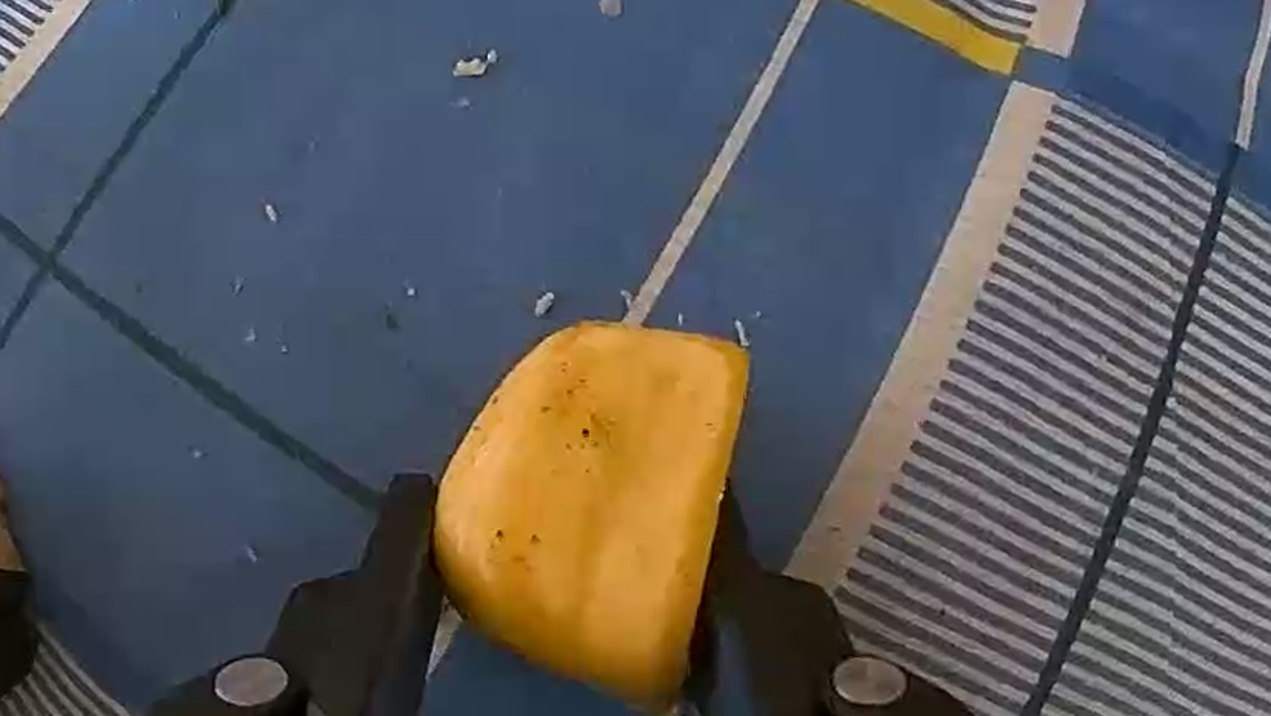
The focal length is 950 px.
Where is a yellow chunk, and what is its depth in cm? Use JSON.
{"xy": [573, 531], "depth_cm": 9.5}
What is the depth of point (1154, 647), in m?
0.10
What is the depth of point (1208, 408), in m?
0.12
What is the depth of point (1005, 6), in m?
0.14
